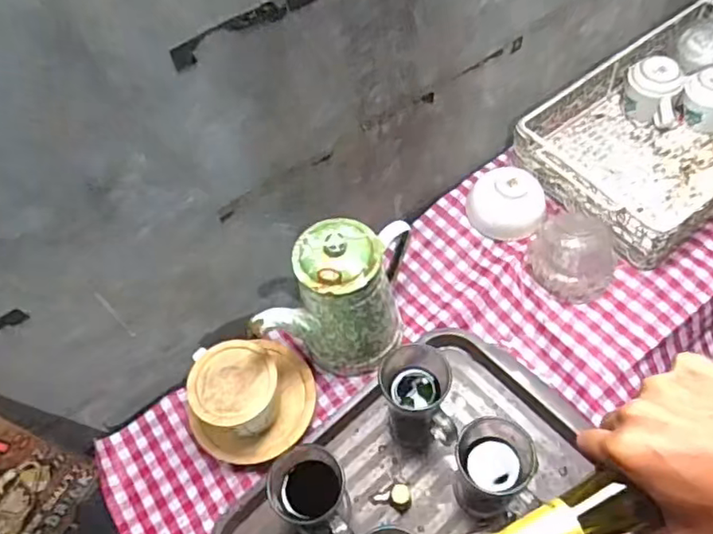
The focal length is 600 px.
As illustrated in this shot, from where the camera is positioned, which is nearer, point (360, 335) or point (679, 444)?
point (679, 444)

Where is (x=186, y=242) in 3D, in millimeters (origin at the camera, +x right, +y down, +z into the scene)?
(-183, -26, 655)

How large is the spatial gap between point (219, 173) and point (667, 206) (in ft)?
2.015

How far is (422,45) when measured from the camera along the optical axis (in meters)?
0.665

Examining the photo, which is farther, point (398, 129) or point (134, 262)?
point (398, 129)

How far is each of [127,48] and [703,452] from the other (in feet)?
1.515

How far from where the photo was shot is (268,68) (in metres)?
0.557

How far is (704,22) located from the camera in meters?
0.946

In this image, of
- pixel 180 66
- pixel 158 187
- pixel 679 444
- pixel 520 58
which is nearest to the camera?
pixel 679 444

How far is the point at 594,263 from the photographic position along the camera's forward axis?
761 millimetres

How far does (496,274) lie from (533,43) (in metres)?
0.308

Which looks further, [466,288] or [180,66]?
[466,288]

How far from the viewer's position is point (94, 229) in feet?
1.843

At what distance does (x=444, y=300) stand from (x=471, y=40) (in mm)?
332

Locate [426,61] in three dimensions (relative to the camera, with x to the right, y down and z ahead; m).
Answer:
(0.081, -0.234, 0.693)

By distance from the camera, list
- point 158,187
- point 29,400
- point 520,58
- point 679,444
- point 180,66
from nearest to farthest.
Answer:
1. point 679,444
2. point 180,66
3. point 158,187
4. point 29,400
5. point 520,58

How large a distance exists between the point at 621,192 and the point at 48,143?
731 mm

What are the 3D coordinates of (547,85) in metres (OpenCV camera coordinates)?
(0.278, -0.265, 0.880)

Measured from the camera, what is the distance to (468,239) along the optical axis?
0.857 m

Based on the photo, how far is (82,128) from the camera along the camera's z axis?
488 mm

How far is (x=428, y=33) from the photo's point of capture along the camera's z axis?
26.01 inches

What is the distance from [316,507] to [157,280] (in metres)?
0.297

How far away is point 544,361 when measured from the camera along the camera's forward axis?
2.514 ft
